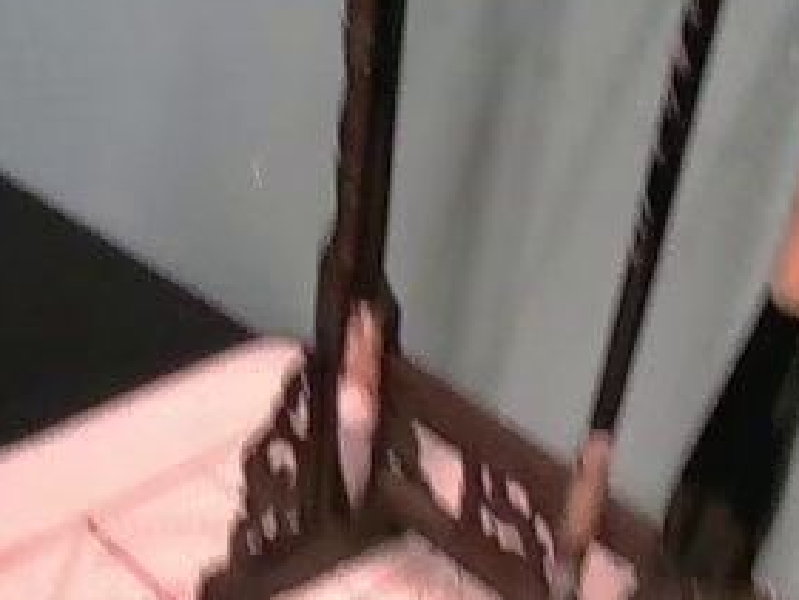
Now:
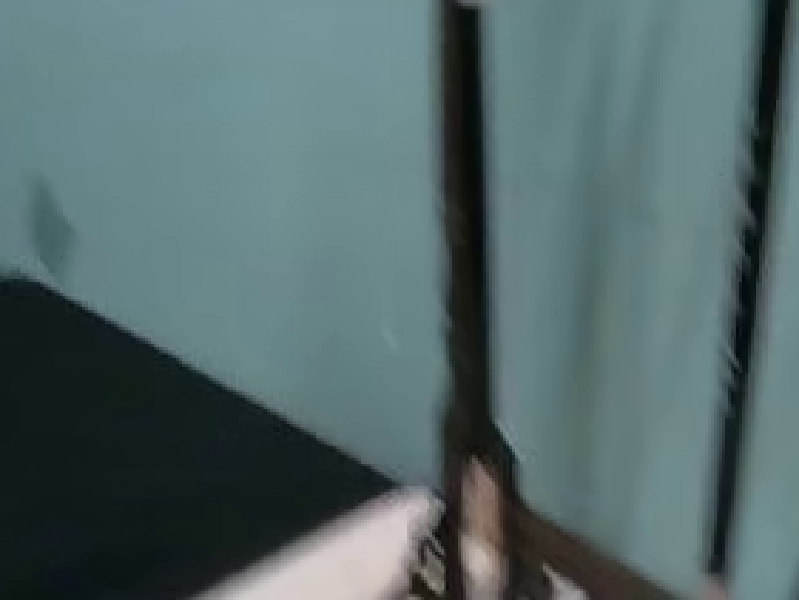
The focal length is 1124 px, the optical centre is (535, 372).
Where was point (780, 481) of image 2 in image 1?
[654, 354]
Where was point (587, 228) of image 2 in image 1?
[483, 78]
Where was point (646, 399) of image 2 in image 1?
[527, 262]
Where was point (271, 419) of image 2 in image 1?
[123, 253]
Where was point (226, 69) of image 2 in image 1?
out of view
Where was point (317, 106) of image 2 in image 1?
out of view
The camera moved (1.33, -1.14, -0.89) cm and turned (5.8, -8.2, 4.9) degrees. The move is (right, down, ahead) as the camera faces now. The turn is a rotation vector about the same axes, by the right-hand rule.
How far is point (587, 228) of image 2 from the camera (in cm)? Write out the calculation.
In image 1: (483, 78)
Lens distortion: small
With the camera's turn undone = (483, 78) rotated by (-5.8, 8.2, -4.9) degrees = (624, 195)
Shift in x = 624 − 587 = 37 px
Pixels from centre = 624 − 535 = 89 px
Depth = (focal length × move right − pixels from centre × move ahead) / shift = (1124 × 1.33 − 89 × (-0.89)) / 37 = (1494.92 − (-79.21)) / 37 = 1574.13 / 37 = 42.5 cm
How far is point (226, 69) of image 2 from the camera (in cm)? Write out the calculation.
In image 1: out of view, so can't triangulate
Depth ≈ 54.4 cm
